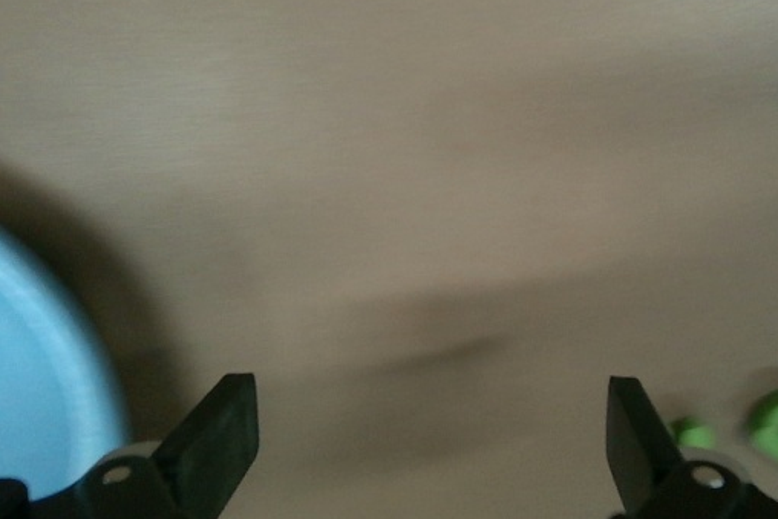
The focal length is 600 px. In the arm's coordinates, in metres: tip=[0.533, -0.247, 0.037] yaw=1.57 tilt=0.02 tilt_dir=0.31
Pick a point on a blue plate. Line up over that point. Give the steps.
Blue plate: at (51, 417)
Going straight down, the gripper lands at: (439, 348)
Gap right in the image: about -0.136 m
Gap up in the image: about -0.021 m
Image right, in the arm's axes = (cos(yaw), sin(yaw)) = (cos(1.57), sin(1.57)) = (0.001, 1.000)
Image up, in the arm's axes = (-sin(yaw), cos(yaw)) = (-1.000, 0.001)
Move = gap right * image right + gap up * image up = -0.136 * (0.001, 1.000) + (-0.021) * (-1.000, 0.001) = (0.021, -0.136) m
New position = tip + move = (0.533, -0.247) + (0.021, -0.136) = (0.554, -0.383) m
Distance to move = sqrt(0.021^2 + (-0.136)^2) = 0.138 m
Lined up before the move (within 0.02 m)? 0.138 >= 0.02, so no
